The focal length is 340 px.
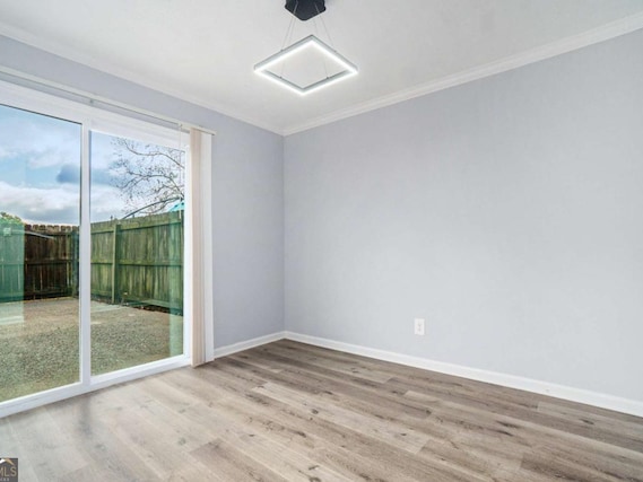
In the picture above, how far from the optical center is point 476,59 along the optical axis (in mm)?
2851

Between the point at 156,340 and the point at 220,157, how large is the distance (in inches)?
79.3

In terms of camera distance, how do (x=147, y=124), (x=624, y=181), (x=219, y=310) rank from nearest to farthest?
(x=624, y=181)
(x=147, y=124)
(x=219, y=310)

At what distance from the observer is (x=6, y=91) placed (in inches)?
90.1

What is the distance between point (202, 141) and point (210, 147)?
101 mm

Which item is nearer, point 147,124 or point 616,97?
point 616,97

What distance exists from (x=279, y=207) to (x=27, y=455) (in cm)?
324

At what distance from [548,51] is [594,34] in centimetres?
27

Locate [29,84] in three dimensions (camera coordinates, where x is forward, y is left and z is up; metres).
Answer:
(2.38, 2.15, 1.16)

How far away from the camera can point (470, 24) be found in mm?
2406

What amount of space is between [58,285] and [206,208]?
1424mm

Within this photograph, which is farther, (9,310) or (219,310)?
(219,310)

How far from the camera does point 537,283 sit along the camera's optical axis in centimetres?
275

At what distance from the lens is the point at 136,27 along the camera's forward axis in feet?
7.61

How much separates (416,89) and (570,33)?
1185mm

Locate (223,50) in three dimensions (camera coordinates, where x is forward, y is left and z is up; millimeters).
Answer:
(2613, 779, 1503)

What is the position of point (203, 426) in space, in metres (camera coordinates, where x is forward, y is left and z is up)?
(2.19, 0.78, -1.23)

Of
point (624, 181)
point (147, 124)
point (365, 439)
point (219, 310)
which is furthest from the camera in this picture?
point (219, 310)

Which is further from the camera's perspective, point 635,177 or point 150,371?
point 150,371

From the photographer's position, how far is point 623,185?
97.1 inches

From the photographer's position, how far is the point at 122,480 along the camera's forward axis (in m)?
1.66

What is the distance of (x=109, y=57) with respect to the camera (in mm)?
2653

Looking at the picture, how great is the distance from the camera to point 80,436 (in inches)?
80.0
